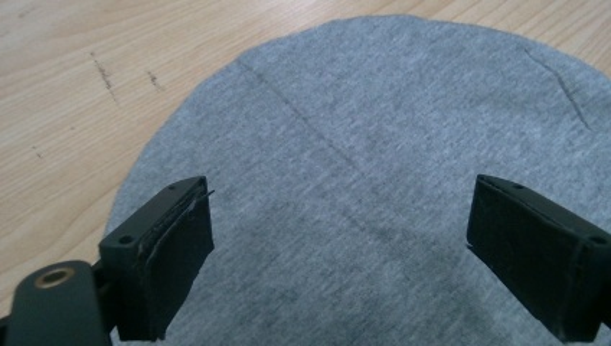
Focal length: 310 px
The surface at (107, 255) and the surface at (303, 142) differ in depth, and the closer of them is the surface at (107, 255).
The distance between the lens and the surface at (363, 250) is 5 in.
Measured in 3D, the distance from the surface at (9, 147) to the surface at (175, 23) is 4 in.
